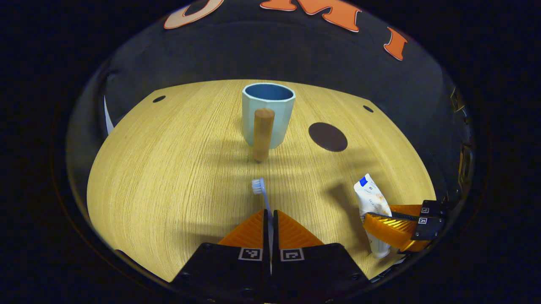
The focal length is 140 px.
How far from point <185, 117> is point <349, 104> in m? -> 0.525
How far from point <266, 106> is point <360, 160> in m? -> 0.217
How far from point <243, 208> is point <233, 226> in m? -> 0.031
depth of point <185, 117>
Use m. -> 0.260
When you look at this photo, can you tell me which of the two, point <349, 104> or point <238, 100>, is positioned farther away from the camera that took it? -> point <349, 104>
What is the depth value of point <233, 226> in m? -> 0.138
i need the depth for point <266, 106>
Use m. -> 0.157
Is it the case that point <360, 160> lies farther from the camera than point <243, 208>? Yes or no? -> Yes.
